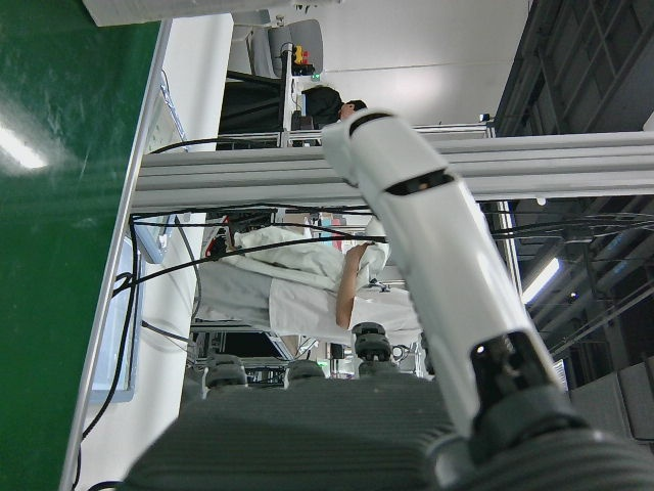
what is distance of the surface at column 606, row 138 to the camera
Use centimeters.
47.3
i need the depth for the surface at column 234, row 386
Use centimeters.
20.0
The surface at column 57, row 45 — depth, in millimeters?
288
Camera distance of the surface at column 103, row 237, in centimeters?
32.4
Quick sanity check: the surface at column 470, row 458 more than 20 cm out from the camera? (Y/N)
N
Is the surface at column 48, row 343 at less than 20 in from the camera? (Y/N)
Y
